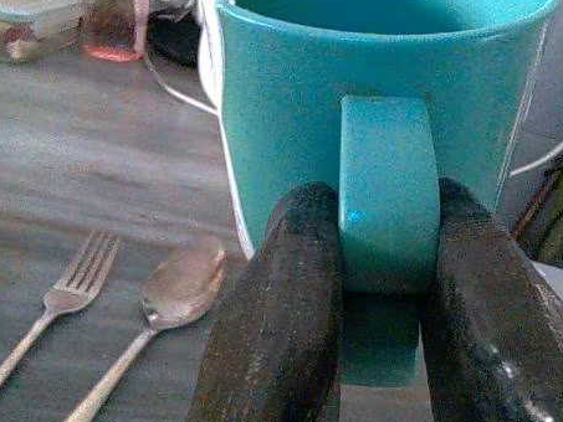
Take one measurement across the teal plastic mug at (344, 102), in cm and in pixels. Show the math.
Physical size ≈ 7.0 cm
Endpoints: (213, 65), (511, 149)
Apparent size = √((511 − 213)² + (149 − 65)²) = 310 px
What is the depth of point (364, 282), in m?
0.074
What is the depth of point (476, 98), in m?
0.095
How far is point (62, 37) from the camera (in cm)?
58.6
